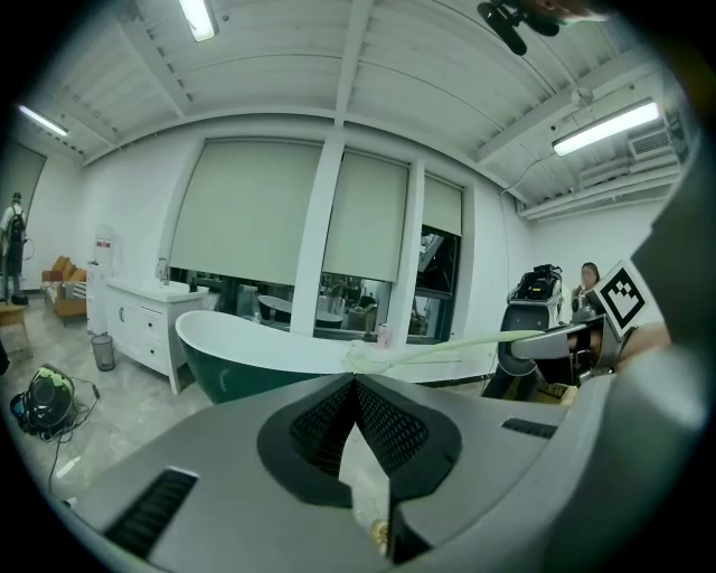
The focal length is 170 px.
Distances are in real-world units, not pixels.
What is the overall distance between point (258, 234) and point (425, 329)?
2.275 metres

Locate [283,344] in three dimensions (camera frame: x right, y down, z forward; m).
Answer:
(-0.637, 0.489, 1.332)

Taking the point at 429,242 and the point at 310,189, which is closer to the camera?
the point at 310,189

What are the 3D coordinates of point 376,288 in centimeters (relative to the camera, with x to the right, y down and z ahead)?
(21.7, 1.5, 200.1)

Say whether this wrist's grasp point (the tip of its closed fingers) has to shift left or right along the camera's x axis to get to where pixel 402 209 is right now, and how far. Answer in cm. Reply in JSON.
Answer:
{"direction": "right", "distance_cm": 48.0}

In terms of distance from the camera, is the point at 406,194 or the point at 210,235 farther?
the point at 406,194

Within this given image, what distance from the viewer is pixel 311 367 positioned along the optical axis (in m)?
1.349

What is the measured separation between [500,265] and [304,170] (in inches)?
105.09

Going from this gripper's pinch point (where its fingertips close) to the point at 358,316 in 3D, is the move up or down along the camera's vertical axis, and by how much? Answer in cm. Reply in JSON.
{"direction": "down", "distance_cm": 29.3}

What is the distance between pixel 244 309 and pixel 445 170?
2.921 metres

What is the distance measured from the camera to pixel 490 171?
61.85 inches

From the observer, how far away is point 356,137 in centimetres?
144.1

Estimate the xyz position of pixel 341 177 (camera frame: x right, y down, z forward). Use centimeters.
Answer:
(-17.6, -117.1, 161.0)

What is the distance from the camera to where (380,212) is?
170.2 cm

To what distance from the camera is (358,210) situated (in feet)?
5.435

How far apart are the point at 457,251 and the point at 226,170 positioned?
9.641ft

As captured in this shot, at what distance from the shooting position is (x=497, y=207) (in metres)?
1.852

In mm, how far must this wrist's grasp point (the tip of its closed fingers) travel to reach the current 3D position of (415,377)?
1909

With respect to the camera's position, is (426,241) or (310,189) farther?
(426,241)

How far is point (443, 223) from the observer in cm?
189.5

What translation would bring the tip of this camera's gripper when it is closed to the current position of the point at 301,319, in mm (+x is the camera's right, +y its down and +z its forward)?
(-508, 234, 1318)

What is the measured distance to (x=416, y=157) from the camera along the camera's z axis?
1.604 m

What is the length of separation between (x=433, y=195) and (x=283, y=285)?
6.881 ft

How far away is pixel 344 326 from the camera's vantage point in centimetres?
194.7

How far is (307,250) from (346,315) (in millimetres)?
891
